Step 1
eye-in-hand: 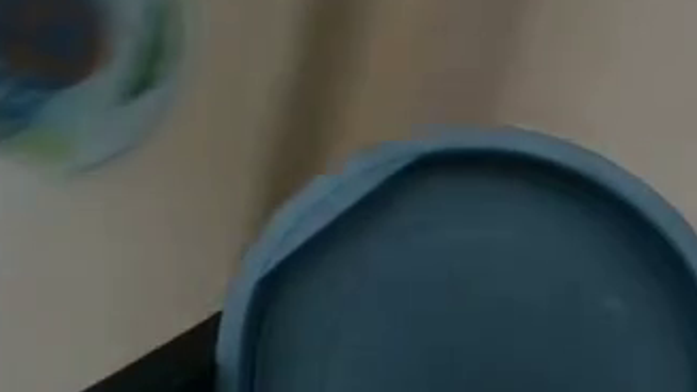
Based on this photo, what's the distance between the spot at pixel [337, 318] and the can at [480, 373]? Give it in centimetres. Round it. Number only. 2
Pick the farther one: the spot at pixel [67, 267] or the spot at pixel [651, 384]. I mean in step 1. spot at pixel [67, 267]
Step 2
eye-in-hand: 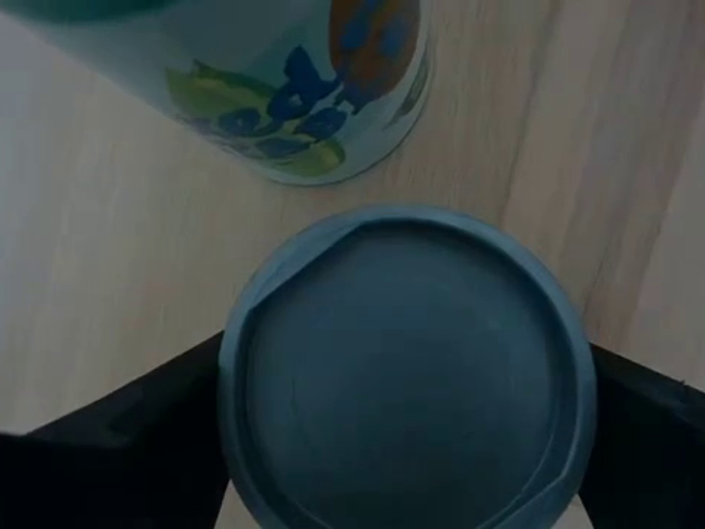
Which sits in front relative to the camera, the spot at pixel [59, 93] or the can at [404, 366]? can at [404, 366]
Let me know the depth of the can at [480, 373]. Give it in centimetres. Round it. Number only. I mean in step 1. 8
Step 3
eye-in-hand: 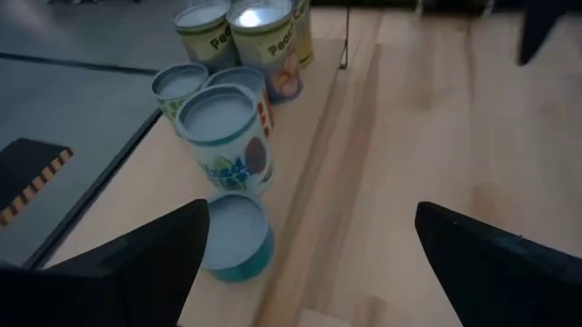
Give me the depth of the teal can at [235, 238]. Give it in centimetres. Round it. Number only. 21
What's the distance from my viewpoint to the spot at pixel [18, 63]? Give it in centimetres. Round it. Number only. 234
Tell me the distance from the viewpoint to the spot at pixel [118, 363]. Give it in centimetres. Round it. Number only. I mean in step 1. 16
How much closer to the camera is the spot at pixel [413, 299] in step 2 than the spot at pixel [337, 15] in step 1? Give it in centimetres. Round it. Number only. 12
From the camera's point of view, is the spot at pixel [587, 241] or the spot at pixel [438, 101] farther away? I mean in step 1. spot at pixel [438, 101]
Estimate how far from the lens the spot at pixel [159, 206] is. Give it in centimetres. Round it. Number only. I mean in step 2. 13
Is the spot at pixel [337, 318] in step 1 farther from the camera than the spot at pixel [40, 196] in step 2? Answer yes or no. no
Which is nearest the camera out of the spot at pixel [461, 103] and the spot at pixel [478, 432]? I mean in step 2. spot at pixel [478, 432]
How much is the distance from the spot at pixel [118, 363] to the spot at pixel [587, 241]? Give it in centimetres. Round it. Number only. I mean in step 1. 11
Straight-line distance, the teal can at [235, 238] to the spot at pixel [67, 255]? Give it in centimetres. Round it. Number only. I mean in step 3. 16
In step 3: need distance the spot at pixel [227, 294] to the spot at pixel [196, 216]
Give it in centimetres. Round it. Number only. 15
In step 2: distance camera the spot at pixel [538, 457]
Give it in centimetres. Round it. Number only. 8
